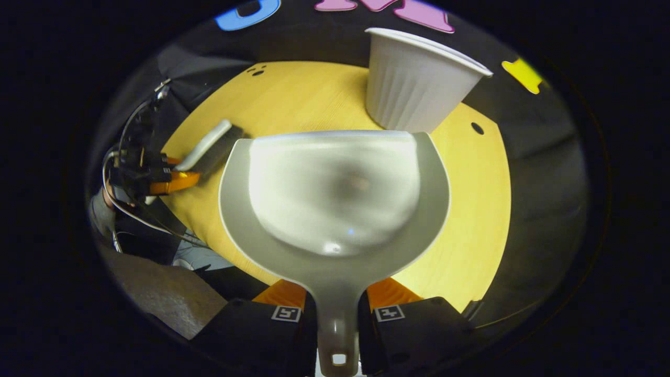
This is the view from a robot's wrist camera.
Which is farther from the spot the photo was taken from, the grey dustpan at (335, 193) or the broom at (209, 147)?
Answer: Looks like the broom.
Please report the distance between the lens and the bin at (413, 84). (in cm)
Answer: I'd estimate 19 cm.
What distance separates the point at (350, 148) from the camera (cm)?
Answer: Looks like 17 cm.
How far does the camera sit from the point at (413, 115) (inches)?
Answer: The camera is 10 in from the point at (413, 115).
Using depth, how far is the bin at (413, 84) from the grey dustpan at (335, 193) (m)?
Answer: It comes to 0.23 m.
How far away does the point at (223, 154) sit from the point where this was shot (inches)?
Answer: Somewhere near 10 in.
